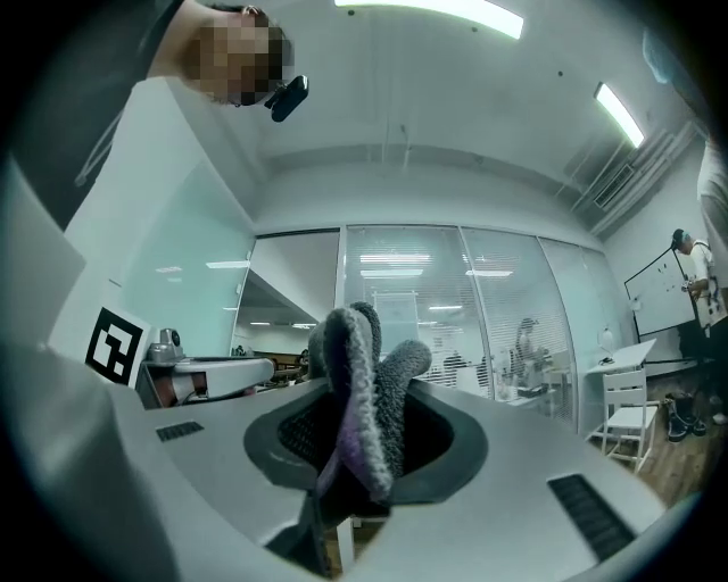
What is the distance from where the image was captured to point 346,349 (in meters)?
0.083

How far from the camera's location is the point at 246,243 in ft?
4.584

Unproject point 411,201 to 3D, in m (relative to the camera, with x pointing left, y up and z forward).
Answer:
(-0.443, 0.922, 1.583)

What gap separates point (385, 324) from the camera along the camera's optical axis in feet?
3.903

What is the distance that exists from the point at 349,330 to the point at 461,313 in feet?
4.324

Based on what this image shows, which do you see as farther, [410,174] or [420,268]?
[410,174]

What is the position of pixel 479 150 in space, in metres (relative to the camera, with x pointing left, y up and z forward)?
(-1.356, 1.726, 1.493)

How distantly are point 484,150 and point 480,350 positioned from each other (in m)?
2.263

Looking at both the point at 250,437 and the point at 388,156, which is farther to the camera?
the point at 388,156

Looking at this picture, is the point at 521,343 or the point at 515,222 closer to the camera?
the point at 521,343

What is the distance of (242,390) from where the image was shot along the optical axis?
0.408 ft

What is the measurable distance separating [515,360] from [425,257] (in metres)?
1.095

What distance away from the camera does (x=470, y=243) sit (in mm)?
1401

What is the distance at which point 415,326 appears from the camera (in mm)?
1174

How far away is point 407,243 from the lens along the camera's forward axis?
4.661 ft

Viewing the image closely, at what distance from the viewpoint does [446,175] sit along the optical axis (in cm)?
176.0

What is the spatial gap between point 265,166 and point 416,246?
2198 millimetres

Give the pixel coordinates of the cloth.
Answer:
(362, 399)
